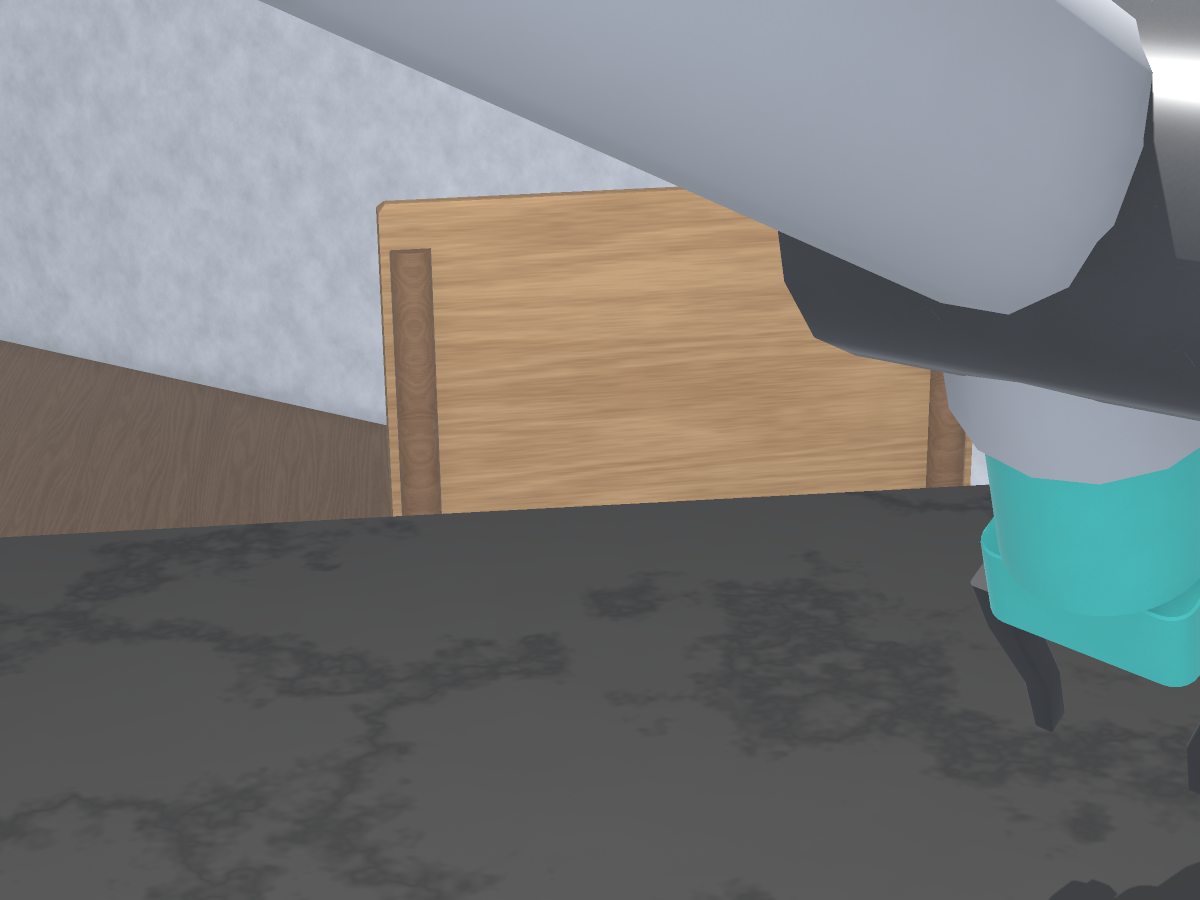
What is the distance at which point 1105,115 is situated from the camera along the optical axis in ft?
1.451

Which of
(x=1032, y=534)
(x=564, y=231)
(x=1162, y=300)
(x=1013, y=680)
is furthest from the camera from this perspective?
(x=564, y=231)

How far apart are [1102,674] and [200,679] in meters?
0.426

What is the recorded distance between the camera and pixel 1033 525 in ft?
1.917

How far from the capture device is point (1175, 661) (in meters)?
0.612

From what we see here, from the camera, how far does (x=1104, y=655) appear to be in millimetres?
631

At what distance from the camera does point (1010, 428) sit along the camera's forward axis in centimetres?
54.5

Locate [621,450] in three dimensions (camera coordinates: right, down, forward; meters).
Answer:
(0.015, 0.000, 1.418)

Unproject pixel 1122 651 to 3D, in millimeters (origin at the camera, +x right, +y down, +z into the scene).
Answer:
(161, 62, 624)

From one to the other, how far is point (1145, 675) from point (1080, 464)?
0.372 feet

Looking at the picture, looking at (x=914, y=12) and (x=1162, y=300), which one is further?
(x=1162, y=300)

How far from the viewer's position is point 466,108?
131.26 inches

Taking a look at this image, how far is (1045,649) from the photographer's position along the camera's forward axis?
0.697m

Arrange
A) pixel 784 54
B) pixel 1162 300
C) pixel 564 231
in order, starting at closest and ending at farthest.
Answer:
pixel 784 54 < pixel 1162 300 < pixel 564 231

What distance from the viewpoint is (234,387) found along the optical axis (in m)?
3.842

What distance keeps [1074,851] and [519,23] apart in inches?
22.08

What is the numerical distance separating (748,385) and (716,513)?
27.2 cm

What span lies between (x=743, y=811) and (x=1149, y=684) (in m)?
0.228

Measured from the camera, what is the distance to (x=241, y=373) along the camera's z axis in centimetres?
382.0

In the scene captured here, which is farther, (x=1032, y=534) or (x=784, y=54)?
(x=1032, y=534)

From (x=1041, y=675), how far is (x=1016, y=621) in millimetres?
56

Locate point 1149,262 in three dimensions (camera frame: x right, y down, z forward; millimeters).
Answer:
(125, -43, 460)

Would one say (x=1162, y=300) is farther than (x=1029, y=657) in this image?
No
